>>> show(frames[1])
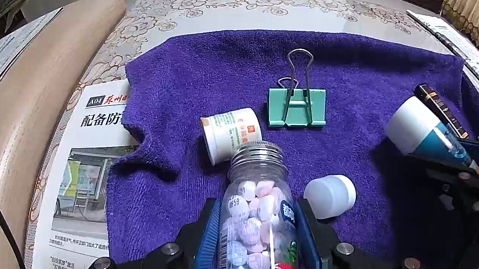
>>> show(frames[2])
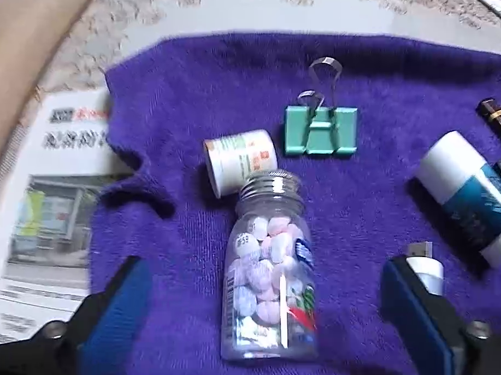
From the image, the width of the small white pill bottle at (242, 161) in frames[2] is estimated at 3 centimeters.
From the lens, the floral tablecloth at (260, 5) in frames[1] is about 29 centimeters away.
